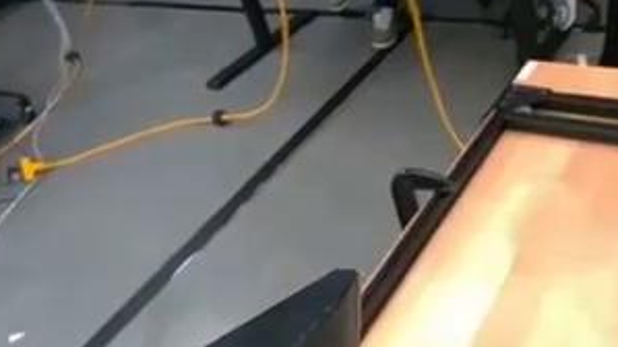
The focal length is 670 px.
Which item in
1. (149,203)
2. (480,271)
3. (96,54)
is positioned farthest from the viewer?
(96,54)

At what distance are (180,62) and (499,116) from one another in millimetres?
2939

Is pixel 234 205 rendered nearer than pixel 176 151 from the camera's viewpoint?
Yes

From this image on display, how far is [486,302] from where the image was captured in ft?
2.10

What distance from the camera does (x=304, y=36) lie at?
353.3 centimetres

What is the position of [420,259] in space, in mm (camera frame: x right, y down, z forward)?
(121, 93, 716)

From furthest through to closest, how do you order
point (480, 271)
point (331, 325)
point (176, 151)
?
point (176, 151) → point (480, 271) → point (331, 325)

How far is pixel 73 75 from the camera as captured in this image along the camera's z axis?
3.82 m

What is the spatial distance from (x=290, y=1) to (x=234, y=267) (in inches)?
83.64

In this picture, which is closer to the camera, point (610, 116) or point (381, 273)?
point (381, 273)

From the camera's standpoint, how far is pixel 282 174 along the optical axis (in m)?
2.57

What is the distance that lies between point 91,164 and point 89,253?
611 millimetres

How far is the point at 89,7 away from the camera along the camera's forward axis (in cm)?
470.8

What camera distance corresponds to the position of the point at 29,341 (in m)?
2.20

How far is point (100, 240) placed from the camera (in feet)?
8.32

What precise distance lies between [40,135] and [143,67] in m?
0.64

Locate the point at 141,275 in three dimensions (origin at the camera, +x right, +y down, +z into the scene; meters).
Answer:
(-0.525, 0.332, 2.308)

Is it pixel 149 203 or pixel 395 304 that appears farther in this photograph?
pixel 149 203

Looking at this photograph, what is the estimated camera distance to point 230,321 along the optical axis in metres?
2.02

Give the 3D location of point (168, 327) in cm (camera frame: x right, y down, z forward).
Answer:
(-40.0, 45.4, 208.1)

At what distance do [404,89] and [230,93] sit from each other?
83.8 centimetres

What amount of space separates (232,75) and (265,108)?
423 mm

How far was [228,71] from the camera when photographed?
3.37 m
